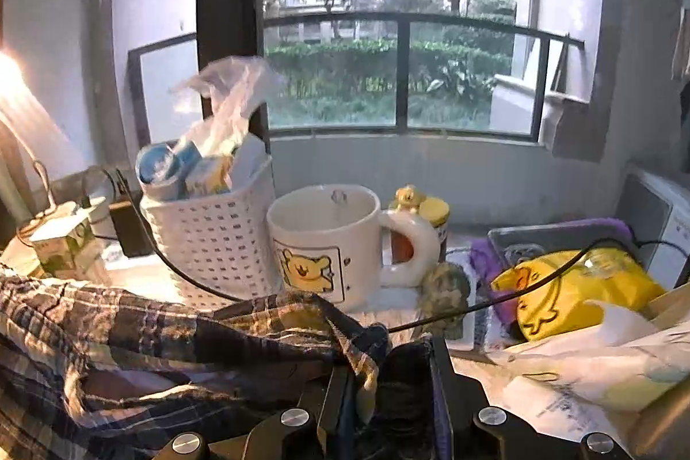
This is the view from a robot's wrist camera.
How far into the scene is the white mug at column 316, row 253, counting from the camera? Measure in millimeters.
Approximately 265 mm.
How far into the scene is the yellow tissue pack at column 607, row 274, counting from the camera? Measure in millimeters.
Approximately 210 mm.
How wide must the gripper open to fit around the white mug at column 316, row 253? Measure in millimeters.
I'd estimate 121 mm.
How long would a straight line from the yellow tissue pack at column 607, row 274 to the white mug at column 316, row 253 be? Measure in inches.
8.4 in
